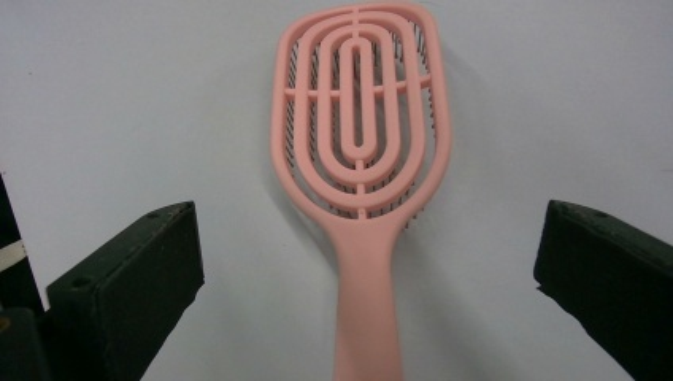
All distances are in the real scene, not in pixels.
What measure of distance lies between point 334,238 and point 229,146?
80 mm

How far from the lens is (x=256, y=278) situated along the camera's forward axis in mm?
152

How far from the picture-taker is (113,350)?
0.198 ft

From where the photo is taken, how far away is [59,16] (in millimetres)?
212

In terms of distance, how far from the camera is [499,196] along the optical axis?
16.1 cm

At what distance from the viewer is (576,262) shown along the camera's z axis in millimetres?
77

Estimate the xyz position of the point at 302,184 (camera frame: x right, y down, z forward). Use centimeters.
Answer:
(-1.6, -0.2, 16.3)

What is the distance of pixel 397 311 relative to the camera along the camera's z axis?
144 millimetres

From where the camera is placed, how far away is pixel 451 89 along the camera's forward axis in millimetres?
182

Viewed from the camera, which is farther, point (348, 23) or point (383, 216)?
point (348, 23)

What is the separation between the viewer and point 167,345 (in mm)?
144

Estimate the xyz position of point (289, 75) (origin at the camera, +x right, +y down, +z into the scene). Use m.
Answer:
(-0.021, -0.052, 0.155)

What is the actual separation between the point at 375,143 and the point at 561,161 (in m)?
0.10

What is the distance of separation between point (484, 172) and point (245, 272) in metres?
0.12

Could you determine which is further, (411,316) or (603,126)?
(603,126)

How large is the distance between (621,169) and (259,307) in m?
0.18

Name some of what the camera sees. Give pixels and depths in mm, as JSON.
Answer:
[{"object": "pink vented hairbrush", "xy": [361, 151], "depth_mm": 136}]

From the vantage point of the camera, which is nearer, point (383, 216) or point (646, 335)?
point (646, 335)
